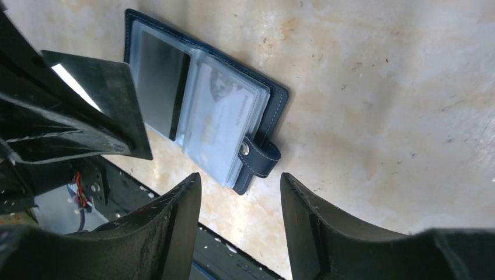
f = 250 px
### If you use the card holder at (277, 102) as a reference, is the held card at (111, 105) on the left or the right in the photo?
Left

### Which side of the dark card at (164, 81) are the gripper jaws on in the image, right or left?
Right

### If the robot picked up the pale card at (225, 122), which horizontal direction would it need to carry it to reach the held card at (111, 105)?
Left

